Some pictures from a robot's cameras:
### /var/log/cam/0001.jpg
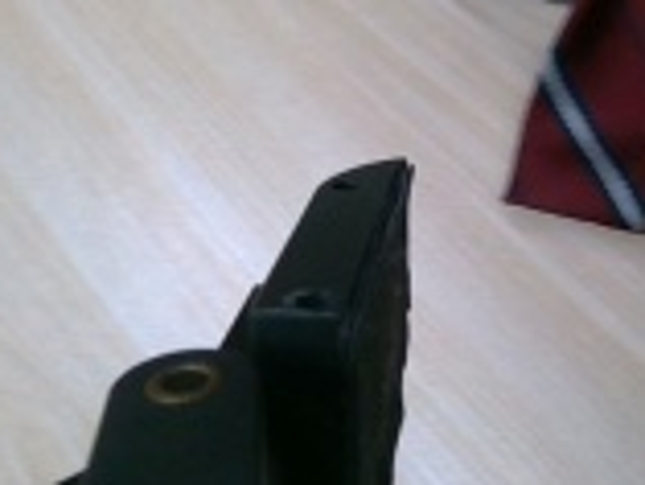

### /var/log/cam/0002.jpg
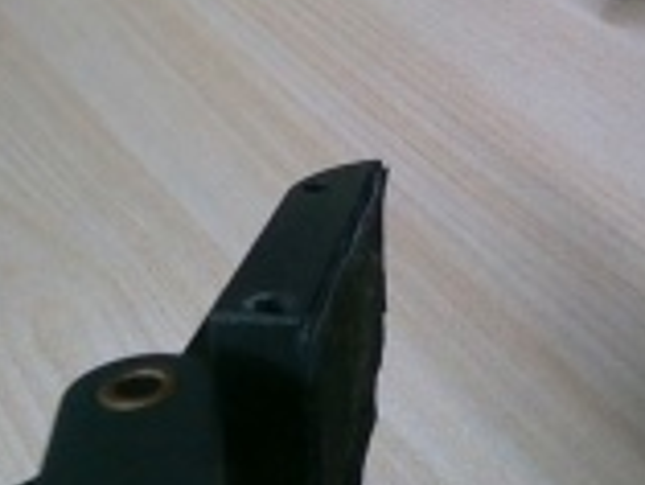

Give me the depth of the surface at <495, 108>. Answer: 170 millimeters
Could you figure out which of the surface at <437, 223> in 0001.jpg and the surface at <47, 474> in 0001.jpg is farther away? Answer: The surface at <47, 474> in 0001.jpg
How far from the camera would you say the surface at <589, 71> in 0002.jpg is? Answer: 164 millimeters
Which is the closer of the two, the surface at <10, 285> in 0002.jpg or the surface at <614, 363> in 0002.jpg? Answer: The surface at <614, 363> in 0002.jpg
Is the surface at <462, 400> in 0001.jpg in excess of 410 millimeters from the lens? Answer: No
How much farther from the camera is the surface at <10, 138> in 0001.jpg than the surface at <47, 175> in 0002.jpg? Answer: 37 millimeters
